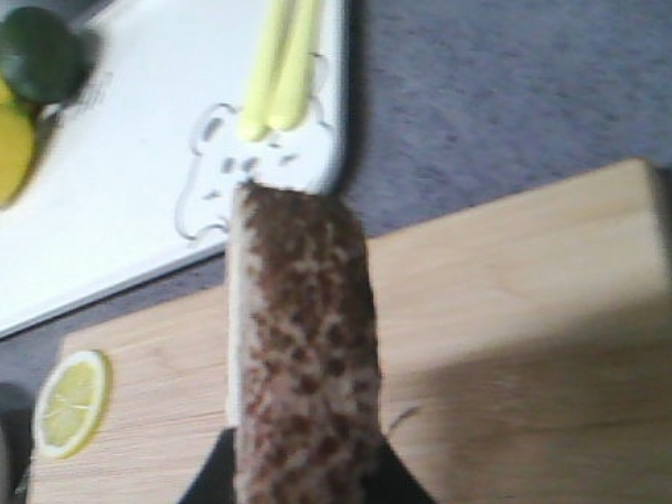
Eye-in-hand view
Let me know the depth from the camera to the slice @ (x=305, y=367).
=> Roughly 9.0 cm.
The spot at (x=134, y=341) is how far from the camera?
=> Roughly 37.8 cm.
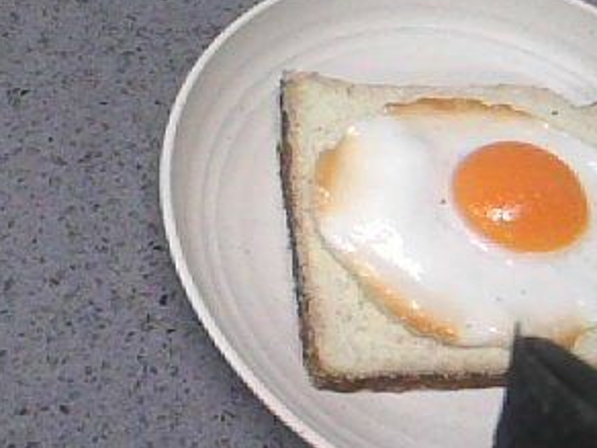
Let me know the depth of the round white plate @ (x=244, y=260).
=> Roughly 30.8 cm.
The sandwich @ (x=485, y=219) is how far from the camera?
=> Roughly 30.5 cm.
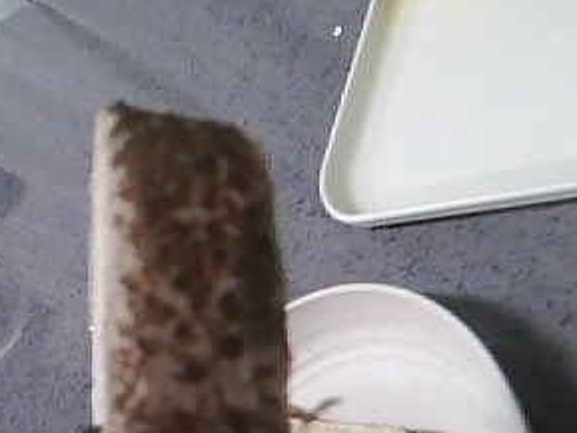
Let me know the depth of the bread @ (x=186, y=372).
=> Roughly 9.0 cm.
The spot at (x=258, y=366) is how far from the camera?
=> Roughly 9.2 cm.
